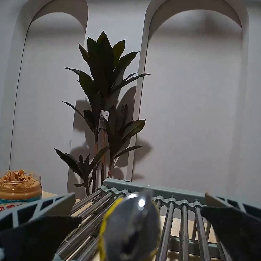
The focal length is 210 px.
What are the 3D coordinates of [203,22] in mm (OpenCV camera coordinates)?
(609, -919, 1641)

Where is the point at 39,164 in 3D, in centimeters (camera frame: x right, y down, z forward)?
(-87.9, 32.5, 195.1)

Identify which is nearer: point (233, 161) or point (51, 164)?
point (233, 161)

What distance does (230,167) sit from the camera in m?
1.537

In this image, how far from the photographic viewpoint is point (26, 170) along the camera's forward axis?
6.532 ft

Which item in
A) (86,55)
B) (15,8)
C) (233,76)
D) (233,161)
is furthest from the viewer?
(15,8)

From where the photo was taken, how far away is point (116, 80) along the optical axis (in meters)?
1.526

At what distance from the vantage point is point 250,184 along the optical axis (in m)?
1.349

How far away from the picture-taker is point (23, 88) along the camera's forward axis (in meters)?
2.035

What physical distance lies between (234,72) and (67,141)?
1547 mm

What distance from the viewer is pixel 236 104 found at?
60.96 inches

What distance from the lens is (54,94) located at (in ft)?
6.334

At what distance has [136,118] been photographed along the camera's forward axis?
166.4 centimetres

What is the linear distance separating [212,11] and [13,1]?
1.901 meters

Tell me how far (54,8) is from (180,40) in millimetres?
1313

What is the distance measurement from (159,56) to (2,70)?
4.816ft

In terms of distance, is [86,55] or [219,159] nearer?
[86,55]
